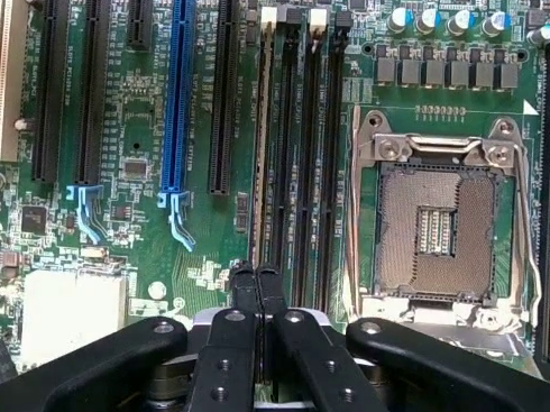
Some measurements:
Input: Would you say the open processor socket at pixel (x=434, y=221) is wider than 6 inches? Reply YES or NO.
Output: NO.
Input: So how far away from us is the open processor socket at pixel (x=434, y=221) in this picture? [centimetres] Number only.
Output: 19.2
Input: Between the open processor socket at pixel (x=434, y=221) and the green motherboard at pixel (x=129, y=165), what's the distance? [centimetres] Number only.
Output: 13.9
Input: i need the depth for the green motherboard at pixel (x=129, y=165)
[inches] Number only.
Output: 8.1
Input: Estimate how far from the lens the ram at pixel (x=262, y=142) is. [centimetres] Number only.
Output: 19.8
